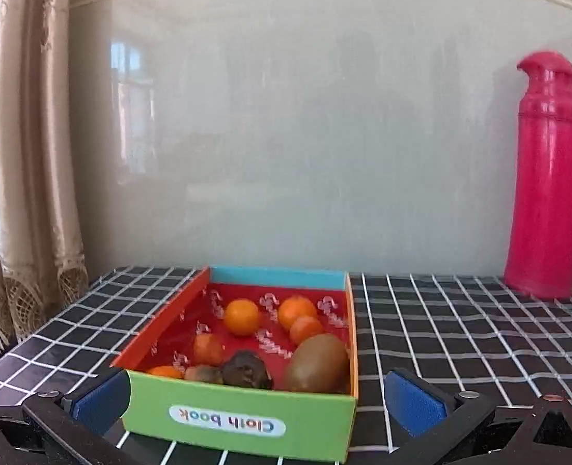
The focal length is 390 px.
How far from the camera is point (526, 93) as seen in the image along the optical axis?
50.9cm

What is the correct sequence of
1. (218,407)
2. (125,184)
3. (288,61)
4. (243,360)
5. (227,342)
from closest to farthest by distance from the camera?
(218,407) < (243,360) < (227,342) < (288,61) < (125,184)

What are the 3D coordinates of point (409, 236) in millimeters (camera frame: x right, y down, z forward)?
(210, 3, 634)

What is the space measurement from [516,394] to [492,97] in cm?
49.2

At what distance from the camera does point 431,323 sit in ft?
1.450

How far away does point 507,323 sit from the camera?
0.434 metres

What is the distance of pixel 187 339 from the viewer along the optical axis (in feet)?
1.264

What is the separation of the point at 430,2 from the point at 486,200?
1.165 feet

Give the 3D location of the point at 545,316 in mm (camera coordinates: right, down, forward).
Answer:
(367, 105, 446)

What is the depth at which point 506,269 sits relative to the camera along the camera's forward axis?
578 millimetres

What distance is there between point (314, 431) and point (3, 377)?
30.9cm

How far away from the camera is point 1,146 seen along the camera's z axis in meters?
0.510

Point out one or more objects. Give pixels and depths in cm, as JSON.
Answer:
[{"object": "curtain", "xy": [21, 126], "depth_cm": 54.0}, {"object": "tall pink thermos jug", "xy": [555, 178], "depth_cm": 48.2}, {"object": "dark wrinkled fruit", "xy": [246, 370], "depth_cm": 29.2}, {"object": "brown kiwi", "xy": [317, 364], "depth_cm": 28.3}, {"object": "shallow cardboard box", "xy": [238, 425], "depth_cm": 22.6}]

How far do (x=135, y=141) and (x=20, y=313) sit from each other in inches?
14.73

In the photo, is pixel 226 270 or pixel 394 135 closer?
pixel 226 270

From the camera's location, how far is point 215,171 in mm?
651

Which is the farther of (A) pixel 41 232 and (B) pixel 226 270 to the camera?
(A) pixel 41 232

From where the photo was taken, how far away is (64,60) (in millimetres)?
566
